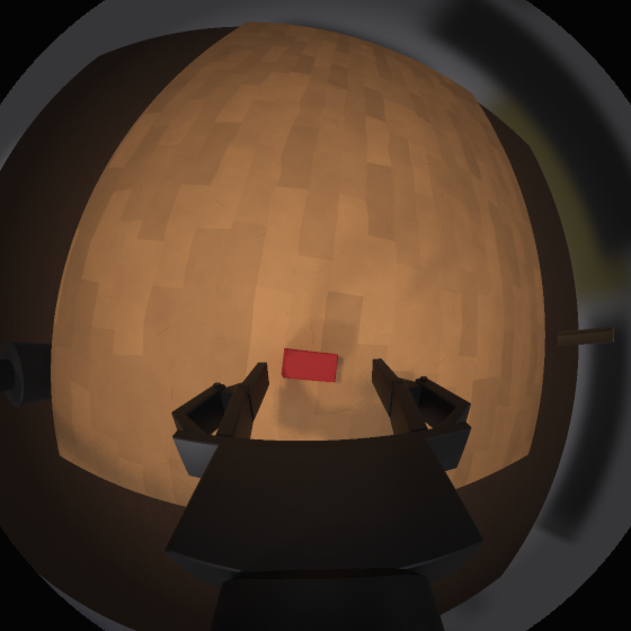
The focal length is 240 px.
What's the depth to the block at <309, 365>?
19.3 cm
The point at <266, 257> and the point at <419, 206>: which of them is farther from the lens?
the point at <419, 206>
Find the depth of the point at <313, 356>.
19.5 cm
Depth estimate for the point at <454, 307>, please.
26.5 cm
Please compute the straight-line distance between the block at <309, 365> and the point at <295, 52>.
63.1 cm
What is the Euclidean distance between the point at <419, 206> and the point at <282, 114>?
23.6 cm
